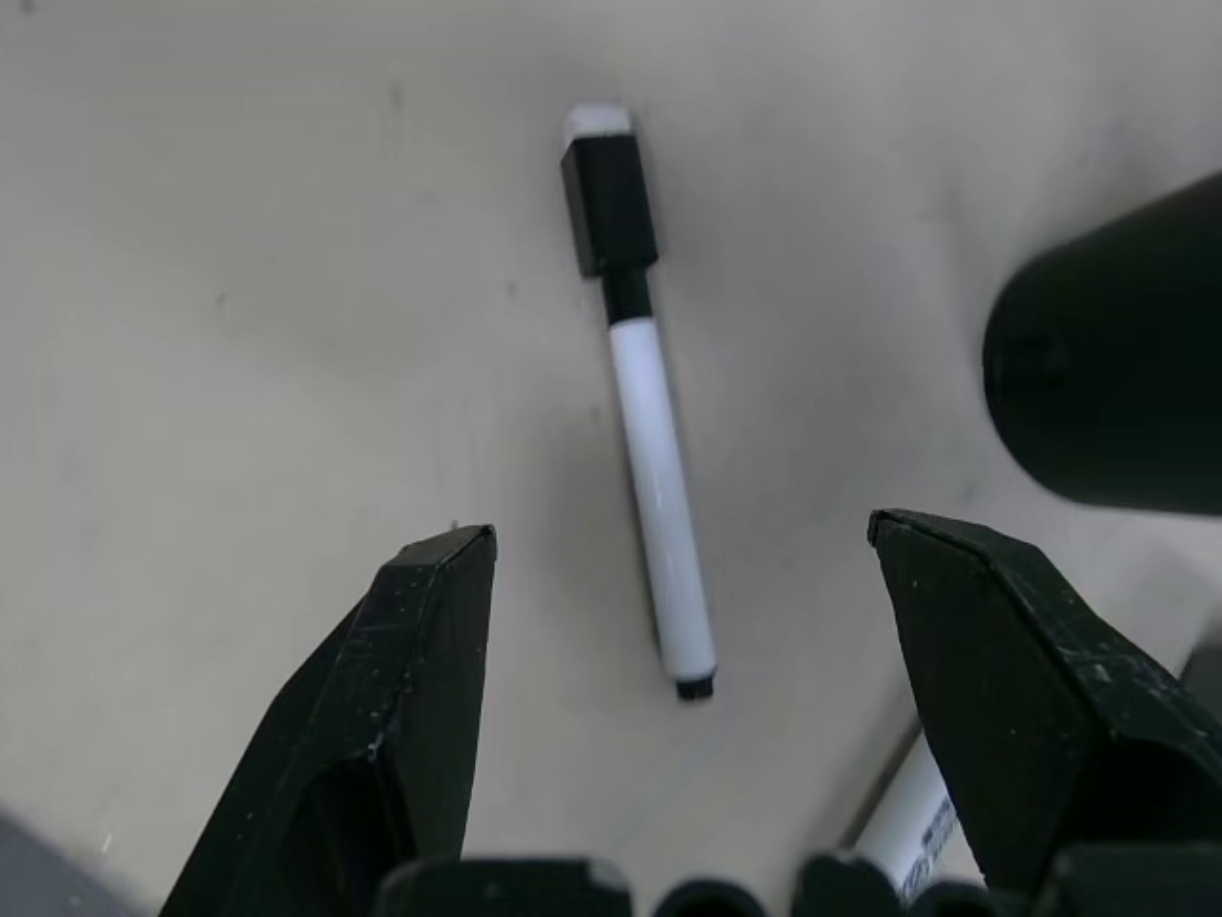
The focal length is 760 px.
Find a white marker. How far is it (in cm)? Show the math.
Location: (604, 180)
Endpoints: (590, 105), (697, 698)
Size in the image = √((697 − 590)² + (698 − 105)²) = 603 px
Physical size ≈ 13.0 cm
Depth = focal length × physical size ÷ size in the image = 760 × 13.0 ÷ 603 = 16.4 cm
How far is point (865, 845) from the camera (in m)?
0.171
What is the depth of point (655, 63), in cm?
16.8
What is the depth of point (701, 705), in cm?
17.0
